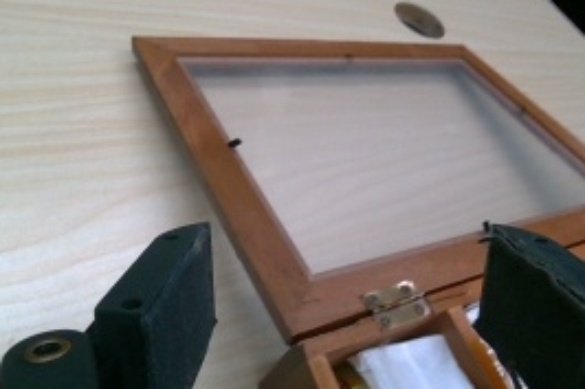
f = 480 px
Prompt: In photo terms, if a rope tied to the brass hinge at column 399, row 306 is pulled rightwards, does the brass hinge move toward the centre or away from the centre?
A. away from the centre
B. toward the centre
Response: A

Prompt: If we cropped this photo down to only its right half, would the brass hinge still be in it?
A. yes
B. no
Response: A

